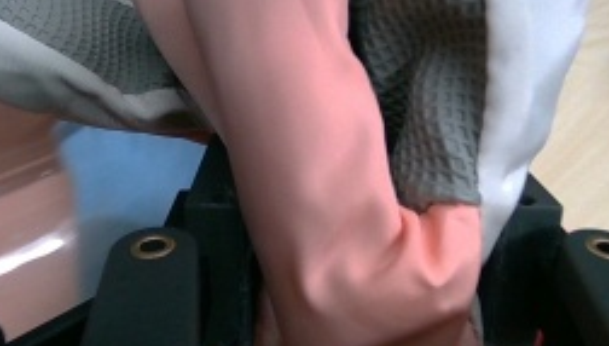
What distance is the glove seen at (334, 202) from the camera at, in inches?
~2.6 inches
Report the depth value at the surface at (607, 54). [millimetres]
~423 millimetres
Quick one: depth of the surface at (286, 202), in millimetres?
~67 millimetres
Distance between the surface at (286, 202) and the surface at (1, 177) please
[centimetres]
~22.7 centimetres
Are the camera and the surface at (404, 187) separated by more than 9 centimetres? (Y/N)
N
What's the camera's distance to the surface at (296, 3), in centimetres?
~6.1 centimetres
